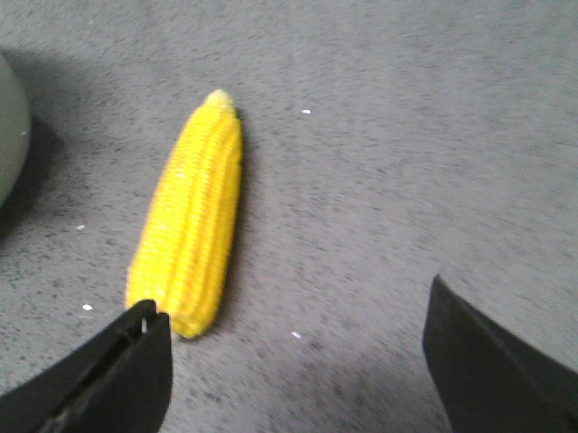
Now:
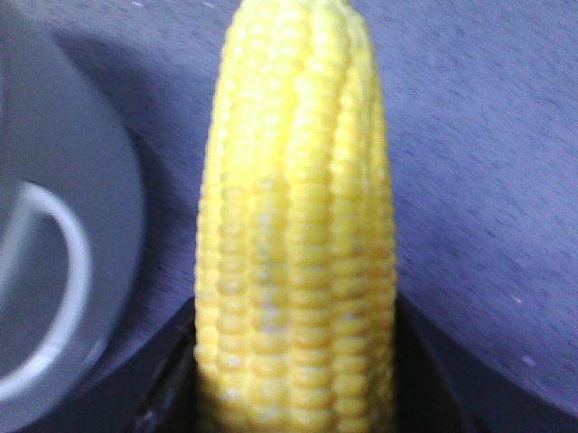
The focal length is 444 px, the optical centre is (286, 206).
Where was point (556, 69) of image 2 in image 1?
[336, 30]
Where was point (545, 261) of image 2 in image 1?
[340, 131]
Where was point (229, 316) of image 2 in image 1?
moved
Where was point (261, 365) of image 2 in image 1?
moved
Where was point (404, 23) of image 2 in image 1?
[232, 18]
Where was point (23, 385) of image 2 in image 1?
out of view
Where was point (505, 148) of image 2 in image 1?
[306, 75]
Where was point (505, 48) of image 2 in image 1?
[301, 23]
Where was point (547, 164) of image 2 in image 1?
[335, 80]
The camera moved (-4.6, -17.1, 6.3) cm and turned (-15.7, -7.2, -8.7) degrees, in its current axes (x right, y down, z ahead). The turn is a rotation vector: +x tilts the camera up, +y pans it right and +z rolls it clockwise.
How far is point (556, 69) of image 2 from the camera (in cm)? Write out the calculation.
Same point in image 1: (336, 30)
Lens distortion: small
Corrected for the turn = (336, 30) rotated by (15.7, 7.2, 8.7) degrees = (449, -123)
Disparity in y = -123 - 69 = -192 px
Pixels from centre = -123 - 206 = -329 px
Depth = (focal length × move down - pixels from centre × move ahead) / disparity = (444 × (-17.1) - (-329) × 6.3) / (-192) = (-7592.4 - (-2072.7)) / (-192) = -5519.7 / (-192) = 28.7 cm
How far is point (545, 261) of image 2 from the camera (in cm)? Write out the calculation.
Same point in image 1: (340, 131)
Lens distortion: small
Corrected for the turn = (340, 131) rotated by (15.7, 7.2, 8.7) degrees = (428, 8)
Disparity in y = 8 - 261 = -253 px
Pixels from centre = 8 - 206 = -198 px
Depth = (focal length × move down - pixels from centre × move ahead) / disparity = (444 × (-17.1) - (-198) × 6.3) / (-253) = (-7592.4 - (-1247.4)) / (-253) = -6345 / (-253) = 25.1 cm
